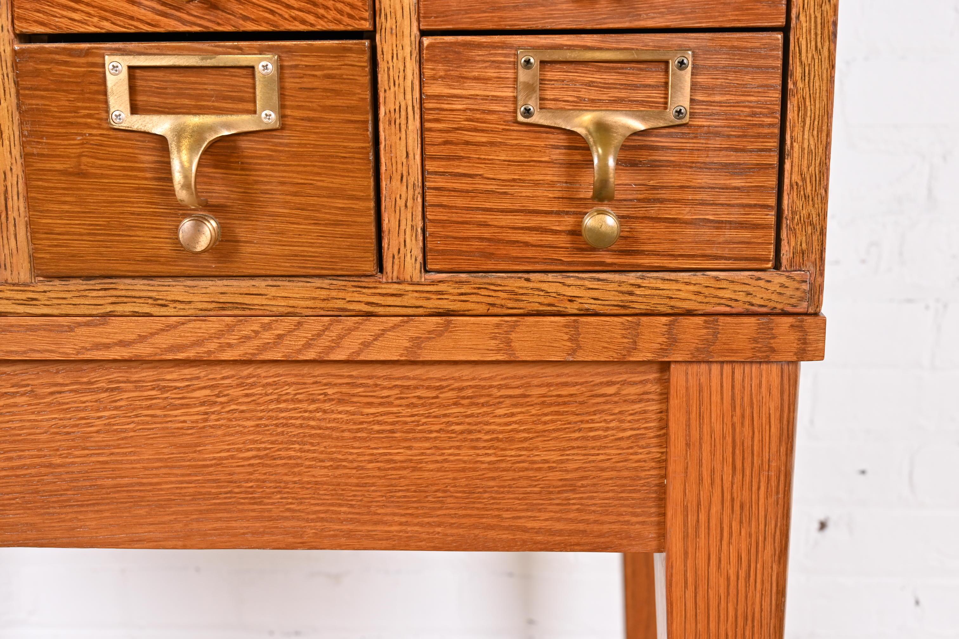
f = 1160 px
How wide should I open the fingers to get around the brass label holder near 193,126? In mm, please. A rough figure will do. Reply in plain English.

The brass label holder near 193,126 is roughly 69 millimeters across.

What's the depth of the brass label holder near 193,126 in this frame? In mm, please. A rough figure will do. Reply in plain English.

The image puts the brass label holder near 193,126 at a depth of 471 millimeters.

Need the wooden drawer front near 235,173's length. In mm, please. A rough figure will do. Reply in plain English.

Physically, the wooden drawer front near 235,173 is about 143 millimeters in length.

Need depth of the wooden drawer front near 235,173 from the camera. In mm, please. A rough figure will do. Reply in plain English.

Measured from the camera, the wooden drawer front near 235,173 is 482 millimeters away.

